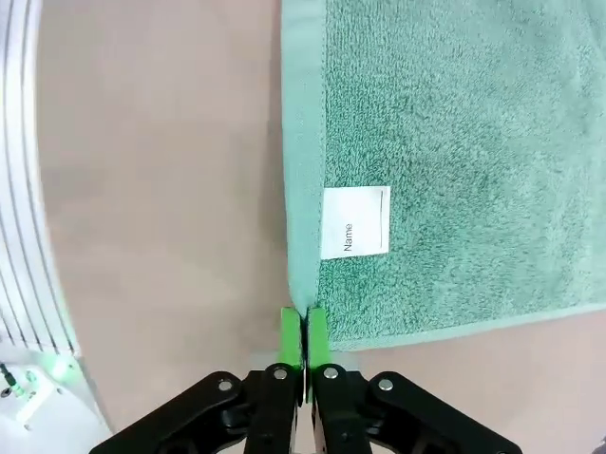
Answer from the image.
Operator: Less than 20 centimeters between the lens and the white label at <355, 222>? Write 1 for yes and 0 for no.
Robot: 1
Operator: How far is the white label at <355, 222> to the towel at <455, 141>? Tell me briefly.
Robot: approx 6 centimeters
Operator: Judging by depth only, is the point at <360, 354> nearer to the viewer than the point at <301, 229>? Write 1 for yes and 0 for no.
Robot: 0
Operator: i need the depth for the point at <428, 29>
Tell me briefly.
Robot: About 13 centimeters.
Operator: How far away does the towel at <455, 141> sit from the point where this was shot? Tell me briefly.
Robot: 14 centimeters, roughly.
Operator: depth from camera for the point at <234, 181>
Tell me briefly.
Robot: 15 centimeters from the camera.
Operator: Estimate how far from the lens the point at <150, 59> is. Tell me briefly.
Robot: Estimated at 13 centimeters.
